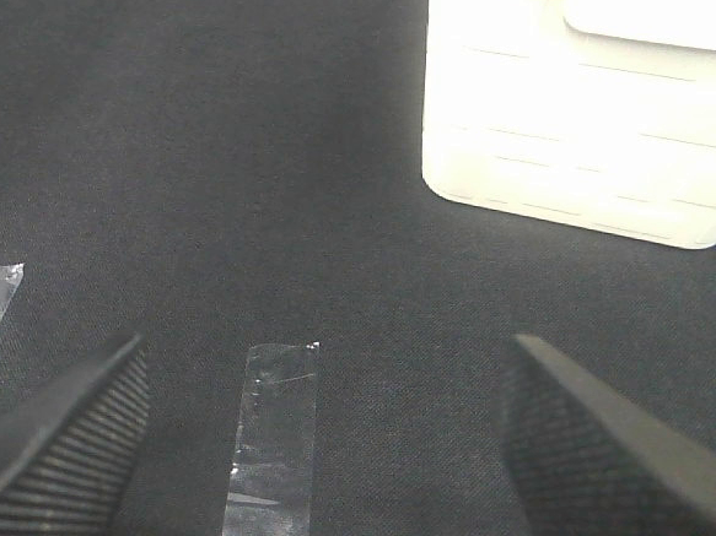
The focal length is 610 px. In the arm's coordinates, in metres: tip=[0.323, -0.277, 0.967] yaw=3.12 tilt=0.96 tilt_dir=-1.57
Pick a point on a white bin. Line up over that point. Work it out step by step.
White bin: pixel (570, 101)
Going straight down, the gripper lands: below the image
Gap right in the image ≈ 0.143 m
Gap up in the image ≈ 0.215 m
Image right, in the arm's axes = (cos(yaw), sin(yaw)) = (cos(3.12), sin(3.12)) = (-1.000, 0.022)
Image up, in the arm's axes = (-sin(yaw), cos(yaw)) = (-0.022, -1.000)
Move = gap right · image right + gap up · image up = 0.143 · (-1.000, 0.022) + 0.215 · (-0.022, -1.000) = (-0.148, -0.212) m
Target = tip + move = (0.323, -0.277) + (-0.148, -0.212) = (0.175, -0.489) m
Length of the move = √((-0.148)² + (-0.212)²) = 0.259 m
Lined up before moving (within 0.02 m)? 0.259 ≥ 0.02, so no
